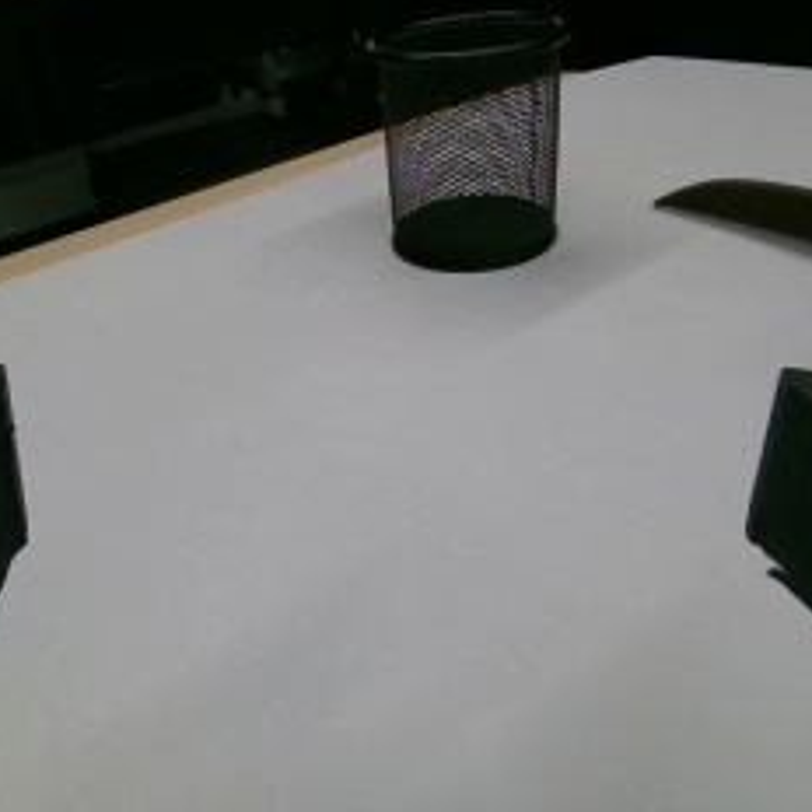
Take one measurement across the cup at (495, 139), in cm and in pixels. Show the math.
Actual size: about 7.9 cm
Edges: (385, 150), (559, 134)
Size in pixels = sqrt((559 - 385)^2 + (150 - 134)^2) = 175 px
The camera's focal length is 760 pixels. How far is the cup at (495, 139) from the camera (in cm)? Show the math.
Depth = focal length * actual size / size in pixels = 760 * 7.9 / 175 = 34.3 cm
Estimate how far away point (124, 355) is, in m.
0.339
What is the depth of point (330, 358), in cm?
31.4
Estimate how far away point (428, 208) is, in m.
0.357
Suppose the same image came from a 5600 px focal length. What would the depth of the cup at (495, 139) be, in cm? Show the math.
Depth = focal length * actual size / size in pixels = 5600 * 7.9 / 175 = 252.8 cm
